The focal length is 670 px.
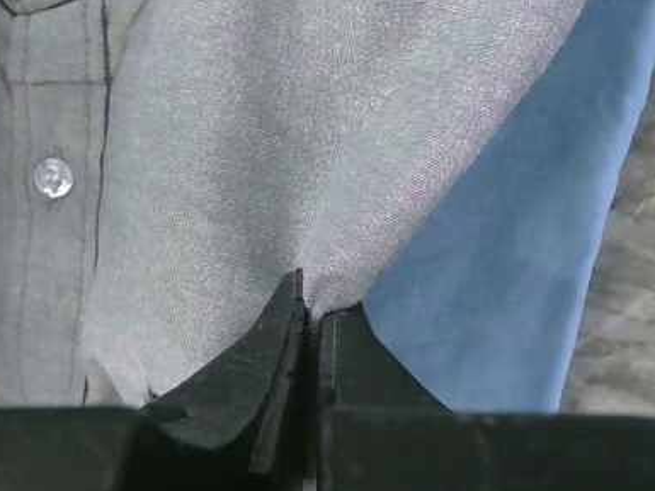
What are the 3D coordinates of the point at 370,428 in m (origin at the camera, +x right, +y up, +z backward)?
(0.002, -0.009, -0.034)

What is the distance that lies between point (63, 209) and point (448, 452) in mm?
182

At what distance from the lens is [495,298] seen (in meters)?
0.201

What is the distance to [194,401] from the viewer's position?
8.1cm

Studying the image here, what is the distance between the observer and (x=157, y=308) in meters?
0.161

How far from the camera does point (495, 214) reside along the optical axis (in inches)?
7.57

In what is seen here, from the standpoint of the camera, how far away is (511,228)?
19.3 cm

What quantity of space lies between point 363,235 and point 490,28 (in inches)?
1.86

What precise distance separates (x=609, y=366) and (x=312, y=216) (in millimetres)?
130

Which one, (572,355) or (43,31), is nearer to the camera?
(43,31)

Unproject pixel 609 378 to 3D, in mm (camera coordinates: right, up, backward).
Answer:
(94, -44, -221)

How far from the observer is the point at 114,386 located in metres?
0.185

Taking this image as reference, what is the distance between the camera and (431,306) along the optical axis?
20.5cm

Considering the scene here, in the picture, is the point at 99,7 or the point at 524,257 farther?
the point at 524,257

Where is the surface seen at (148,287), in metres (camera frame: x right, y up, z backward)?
(-0.043, -0.010, -0.162)

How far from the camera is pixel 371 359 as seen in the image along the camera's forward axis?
3.76 inches

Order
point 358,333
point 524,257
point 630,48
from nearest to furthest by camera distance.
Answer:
point 358,333 → point 630,48 → point 524,257

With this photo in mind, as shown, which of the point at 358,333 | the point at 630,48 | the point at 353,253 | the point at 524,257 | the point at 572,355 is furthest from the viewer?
the point at 572,355

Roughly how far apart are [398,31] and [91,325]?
4.63 inches

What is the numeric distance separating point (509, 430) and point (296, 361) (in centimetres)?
6.7

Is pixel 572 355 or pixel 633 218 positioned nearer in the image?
pixel 633 218

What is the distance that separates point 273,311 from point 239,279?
0.033 m

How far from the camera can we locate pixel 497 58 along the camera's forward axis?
0.414 feet
